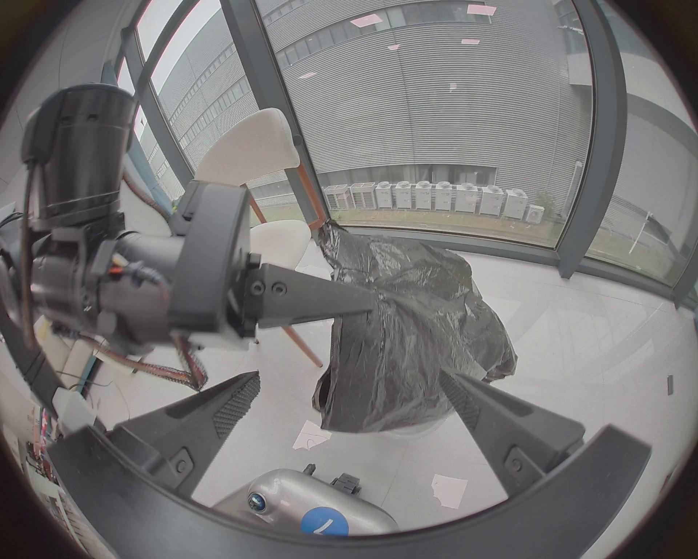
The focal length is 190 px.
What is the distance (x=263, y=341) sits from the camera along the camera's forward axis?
82.7cm

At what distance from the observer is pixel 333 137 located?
81.1 cm

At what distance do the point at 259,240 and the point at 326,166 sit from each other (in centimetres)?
64.7

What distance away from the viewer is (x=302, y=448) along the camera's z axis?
486 mm

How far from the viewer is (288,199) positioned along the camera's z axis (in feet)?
4.082

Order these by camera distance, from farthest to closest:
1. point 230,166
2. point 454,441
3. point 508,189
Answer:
point 508,189, point 230,166, point 454,441

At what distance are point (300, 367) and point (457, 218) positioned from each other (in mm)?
1029

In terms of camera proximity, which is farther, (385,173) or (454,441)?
(385,173)

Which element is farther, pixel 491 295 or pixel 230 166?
pixel 491 295

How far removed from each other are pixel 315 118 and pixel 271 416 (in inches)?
52.53

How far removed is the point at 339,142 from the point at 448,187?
0.589m

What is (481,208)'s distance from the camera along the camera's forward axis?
2.534 ft

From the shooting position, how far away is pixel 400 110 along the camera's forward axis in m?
0.611

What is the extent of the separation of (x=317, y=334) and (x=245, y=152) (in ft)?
2.395

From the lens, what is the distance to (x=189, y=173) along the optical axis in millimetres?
1331

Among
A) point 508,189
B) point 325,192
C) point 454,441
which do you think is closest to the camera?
point 454,441

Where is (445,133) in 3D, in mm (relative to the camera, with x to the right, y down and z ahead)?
(415, -620, 610)

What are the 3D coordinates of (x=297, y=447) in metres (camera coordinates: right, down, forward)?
(-0.165, 0.554, 0.491)

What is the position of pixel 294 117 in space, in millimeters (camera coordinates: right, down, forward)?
(-271, -839, 758)

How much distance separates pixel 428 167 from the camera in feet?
2.490

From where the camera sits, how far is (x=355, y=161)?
878 millimetres

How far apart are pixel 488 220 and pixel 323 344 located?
3.263ft
